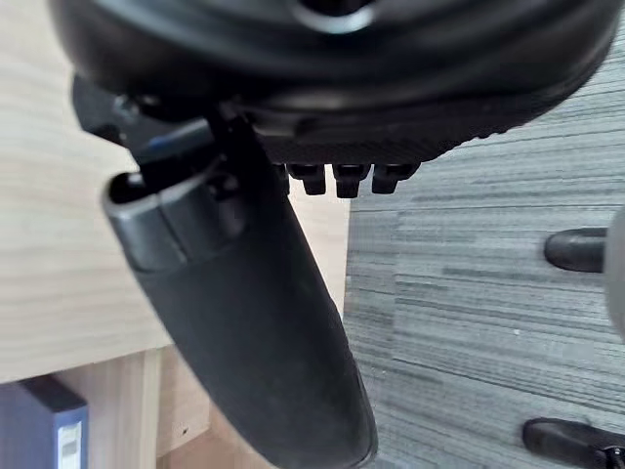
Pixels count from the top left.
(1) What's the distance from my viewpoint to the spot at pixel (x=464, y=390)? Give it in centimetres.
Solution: 55.8
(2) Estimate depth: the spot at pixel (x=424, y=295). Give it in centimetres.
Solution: 60.3
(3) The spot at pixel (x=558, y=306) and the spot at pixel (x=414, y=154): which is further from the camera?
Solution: spot at pixel (x=558, y=306)
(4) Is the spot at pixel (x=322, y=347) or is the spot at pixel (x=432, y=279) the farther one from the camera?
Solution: spot at pixel (x=432, y=279)
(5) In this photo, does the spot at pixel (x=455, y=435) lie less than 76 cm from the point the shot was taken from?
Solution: Yes
